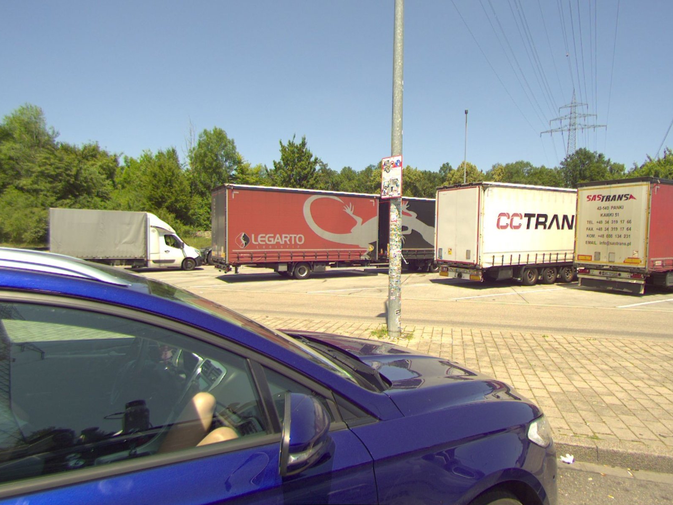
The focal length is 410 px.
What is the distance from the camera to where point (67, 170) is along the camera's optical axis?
35936mm

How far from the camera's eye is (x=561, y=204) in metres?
18.3

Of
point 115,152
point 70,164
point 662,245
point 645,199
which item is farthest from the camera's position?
point 115,152

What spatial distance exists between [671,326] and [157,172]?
37449mm

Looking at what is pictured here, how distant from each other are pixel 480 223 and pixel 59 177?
127 feet

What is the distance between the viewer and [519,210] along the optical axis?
55.3ft

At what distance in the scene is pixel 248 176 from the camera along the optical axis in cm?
4235

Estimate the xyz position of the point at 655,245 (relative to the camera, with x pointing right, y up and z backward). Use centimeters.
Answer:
(1134, 24, -1460)

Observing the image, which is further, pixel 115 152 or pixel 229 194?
pixel 115 152

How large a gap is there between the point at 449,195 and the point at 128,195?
3257cm

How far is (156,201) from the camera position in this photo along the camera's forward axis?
1460 inches

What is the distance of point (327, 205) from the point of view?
19634 millimetres

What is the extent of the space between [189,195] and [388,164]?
35708mm

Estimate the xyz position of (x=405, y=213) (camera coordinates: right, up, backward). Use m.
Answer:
(3.66, 2.00, -21.99)

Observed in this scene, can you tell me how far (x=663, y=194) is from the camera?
48.1ft

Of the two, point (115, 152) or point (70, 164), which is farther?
point (115, 152)

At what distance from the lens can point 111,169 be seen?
45.2 meters

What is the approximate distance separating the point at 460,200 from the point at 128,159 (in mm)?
40500

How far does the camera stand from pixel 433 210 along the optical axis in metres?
17.9

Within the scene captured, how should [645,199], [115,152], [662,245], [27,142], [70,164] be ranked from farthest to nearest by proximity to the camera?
[115,152] → [27,142] → [70,164] → [662,245] → [645,199]

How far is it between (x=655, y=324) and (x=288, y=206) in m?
13.9

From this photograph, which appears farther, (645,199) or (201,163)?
(201,163)

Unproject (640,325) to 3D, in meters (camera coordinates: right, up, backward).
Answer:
(6.19, -1.42, -8.35)
